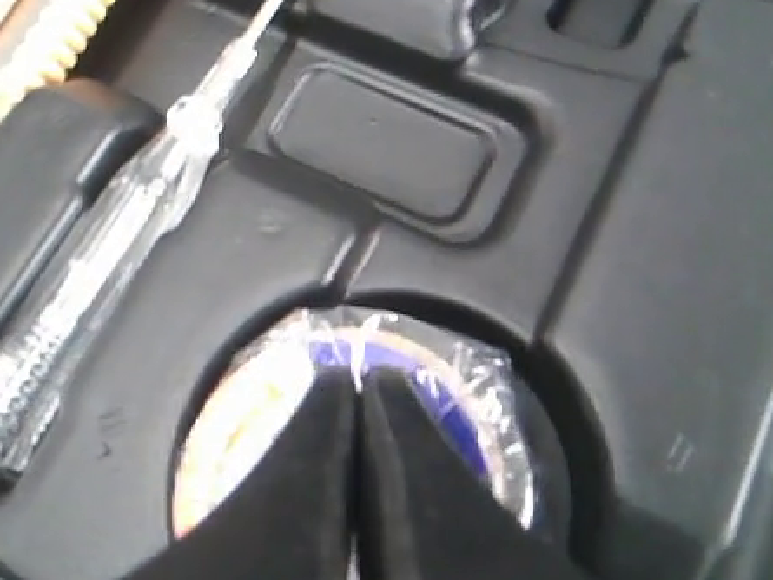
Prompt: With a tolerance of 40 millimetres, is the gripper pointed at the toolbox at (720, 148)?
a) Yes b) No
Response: b

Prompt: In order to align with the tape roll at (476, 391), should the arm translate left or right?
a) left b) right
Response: b

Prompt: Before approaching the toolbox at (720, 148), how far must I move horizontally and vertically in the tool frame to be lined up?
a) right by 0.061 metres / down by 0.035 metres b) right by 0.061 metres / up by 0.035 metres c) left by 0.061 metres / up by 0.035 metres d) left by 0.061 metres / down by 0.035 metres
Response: b

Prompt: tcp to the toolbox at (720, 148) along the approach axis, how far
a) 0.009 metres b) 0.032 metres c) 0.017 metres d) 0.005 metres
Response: b

